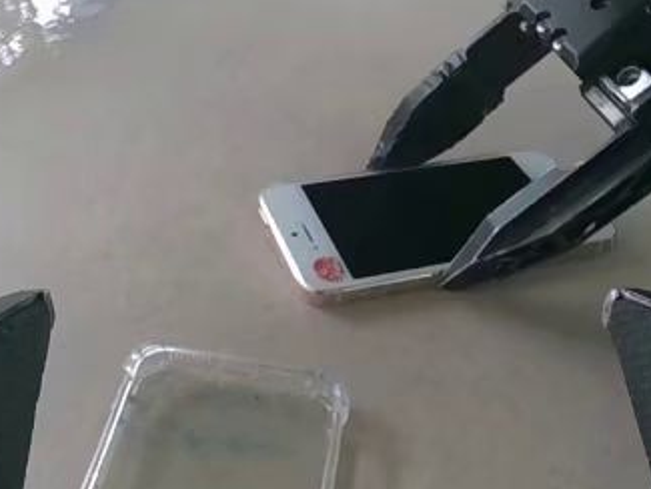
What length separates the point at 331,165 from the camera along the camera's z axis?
309 millimetres

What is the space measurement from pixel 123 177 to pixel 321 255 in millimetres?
83

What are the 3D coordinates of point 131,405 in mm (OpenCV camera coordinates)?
(-53, 44, 211)

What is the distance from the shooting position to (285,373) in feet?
0.733

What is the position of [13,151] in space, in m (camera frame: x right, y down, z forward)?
(-0.119, -0.036, 0.294)

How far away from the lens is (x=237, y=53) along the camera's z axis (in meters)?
0.376

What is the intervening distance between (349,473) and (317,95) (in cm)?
19.4

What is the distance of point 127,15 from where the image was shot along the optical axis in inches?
15.62

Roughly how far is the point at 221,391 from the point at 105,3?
0.877 feet

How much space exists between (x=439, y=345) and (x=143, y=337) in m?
0.089

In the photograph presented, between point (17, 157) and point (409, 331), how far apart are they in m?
0.161

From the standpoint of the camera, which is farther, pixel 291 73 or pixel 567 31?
pixel 291 73

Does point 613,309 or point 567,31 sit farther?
point 567,31

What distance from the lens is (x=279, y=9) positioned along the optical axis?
0.419 metres

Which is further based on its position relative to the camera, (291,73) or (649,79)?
(291,73)

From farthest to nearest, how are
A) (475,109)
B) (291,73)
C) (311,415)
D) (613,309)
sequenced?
(291,73) > (475,109) > (311,415) > (613,309)

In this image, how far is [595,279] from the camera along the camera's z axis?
0.904 feet

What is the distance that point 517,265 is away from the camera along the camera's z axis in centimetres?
26.5

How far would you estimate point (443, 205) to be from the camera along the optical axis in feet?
0.958

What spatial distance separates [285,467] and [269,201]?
109 mm

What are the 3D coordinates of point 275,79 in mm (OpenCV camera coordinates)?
(-23, -74, 358)

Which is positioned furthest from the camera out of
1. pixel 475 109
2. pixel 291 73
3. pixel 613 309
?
pixel 291 73

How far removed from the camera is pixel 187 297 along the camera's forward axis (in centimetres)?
24.4
